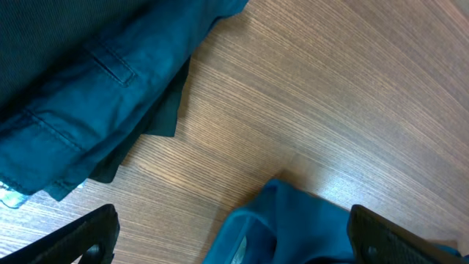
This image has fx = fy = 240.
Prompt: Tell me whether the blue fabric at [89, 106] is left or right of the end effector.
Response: left

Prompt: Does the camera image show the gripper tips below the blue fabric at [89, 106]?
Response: Yes.

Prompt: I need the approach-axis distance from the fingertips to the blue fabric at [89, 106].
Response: Close to 85 mm.

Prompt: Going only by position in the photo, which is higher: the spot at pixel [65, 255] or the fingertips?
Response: In the photo, the fingertips appear higher than the spot at pixel [65, 255].

